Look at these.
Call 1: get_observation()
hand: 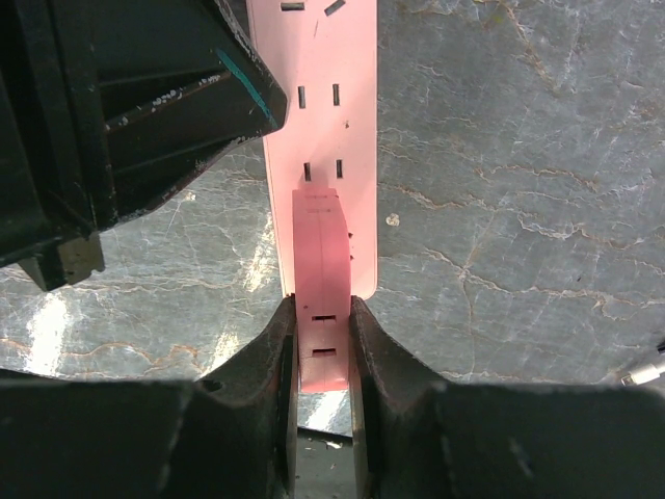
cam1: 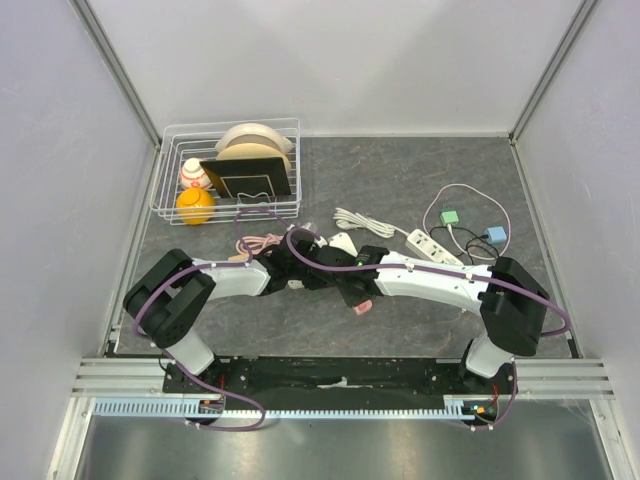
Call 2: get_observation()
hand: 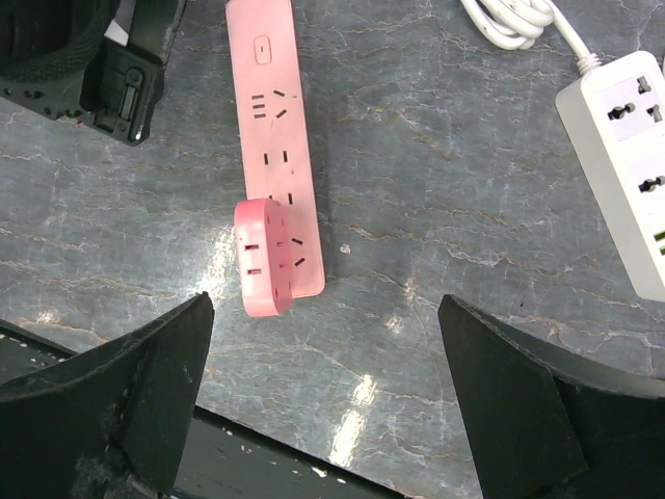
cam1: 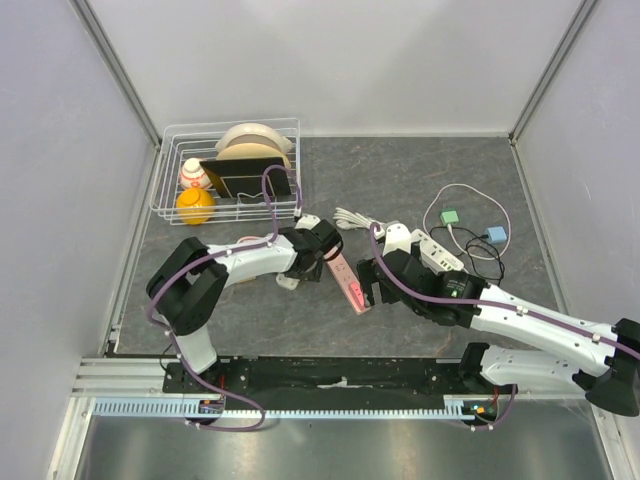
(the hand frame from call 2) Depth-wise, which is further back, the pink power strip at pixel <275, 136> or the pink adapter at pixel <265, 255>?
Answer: The pink power strip
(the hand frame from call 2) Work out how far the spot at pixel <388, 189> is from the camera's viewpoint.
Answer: ~29.0cm
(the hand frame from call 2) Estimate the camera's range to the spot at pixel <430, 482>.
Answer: ~29.1cm
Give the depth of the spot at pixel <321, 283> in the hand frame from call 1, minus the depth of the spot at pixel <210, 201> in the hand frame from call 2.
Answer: -17.9cm
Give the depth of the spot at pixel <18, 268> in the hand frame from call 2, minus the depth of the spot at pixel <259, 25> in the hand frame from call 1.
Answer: 17.4cm
